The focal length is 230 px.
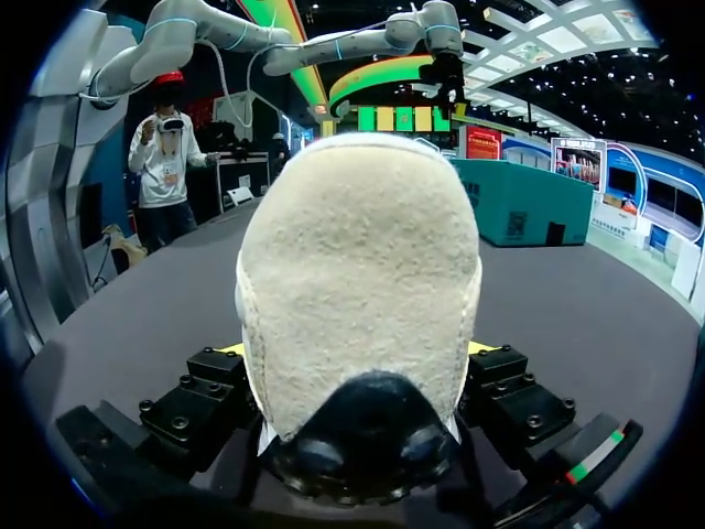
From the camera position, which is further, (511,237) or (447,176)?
(511,237)

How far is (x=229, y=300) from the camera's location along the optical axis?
203 mm

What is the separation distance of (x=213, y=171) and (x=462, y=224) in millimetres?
2121

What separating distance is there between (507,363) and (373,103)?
21.930 feet

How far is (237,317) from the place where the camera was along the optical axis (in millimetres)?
179

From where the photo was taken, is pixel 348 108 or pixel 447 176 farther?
pixel 348 108

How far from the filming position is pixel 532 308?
7.01 inches

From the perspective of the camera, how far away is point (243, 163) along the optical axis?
2017 mm

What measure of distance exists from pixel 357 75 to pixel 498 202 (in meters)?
6.407

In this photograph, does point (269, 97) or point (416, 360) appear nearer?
point (416, 360)

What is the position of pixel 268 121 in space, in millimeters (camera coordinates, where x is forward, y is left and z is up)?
(4588, 2101, 3095)

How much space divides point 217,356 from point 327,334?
0.054 metres

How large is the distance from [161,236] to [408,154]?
5.295ft

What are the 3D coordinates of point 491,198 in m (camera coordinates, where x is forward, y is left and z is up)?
(0.343, -0.229, 0.093)

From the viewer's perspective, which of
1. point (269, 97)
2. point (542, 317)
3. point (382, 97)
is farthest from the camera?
point (382, 97)

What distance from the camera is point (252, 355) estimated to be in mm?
57

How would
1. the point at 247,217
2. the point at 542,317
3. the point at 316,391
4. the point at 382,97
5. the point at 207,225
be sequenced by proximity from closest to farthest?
the point at 316,391
the point at 542,317
the point at 207,225
the point at 247,217
the point at 382,97

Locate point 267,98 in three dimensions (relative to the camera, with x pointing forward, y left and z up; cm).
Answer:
(454.5, 223.7, 382.8)

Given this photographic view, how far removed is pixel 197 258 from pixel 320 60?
0.634m

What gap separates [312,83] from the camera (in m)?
4.791

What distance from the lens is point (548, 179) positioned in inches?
11.38

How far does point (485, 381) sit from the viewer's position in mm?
63

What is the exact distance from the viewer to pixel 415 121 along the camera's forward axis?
5604 millimetres
